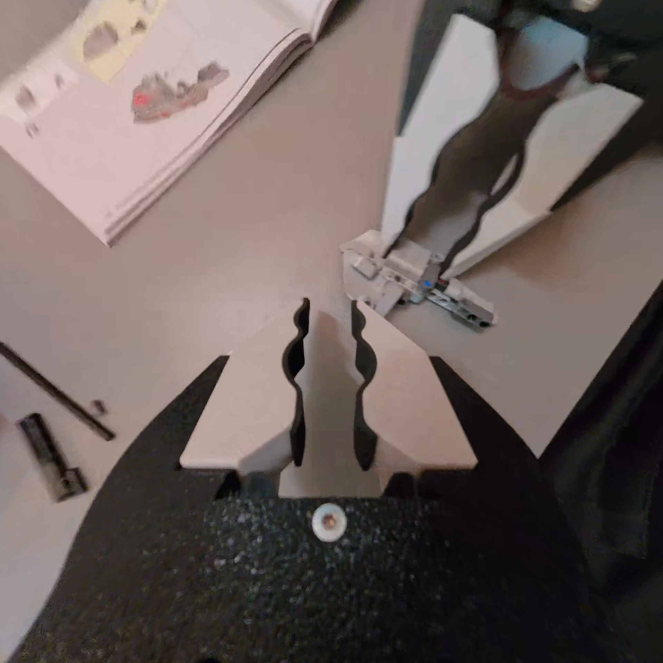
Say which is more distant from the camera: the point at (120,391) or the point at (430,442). point at (120,391)
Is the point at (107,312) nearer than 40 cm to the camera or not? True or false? True.
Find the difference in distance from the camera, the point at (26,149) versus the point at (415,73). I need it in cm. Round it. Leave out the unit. 7
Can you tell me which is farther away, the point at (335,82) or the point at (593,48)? point at (335,82)
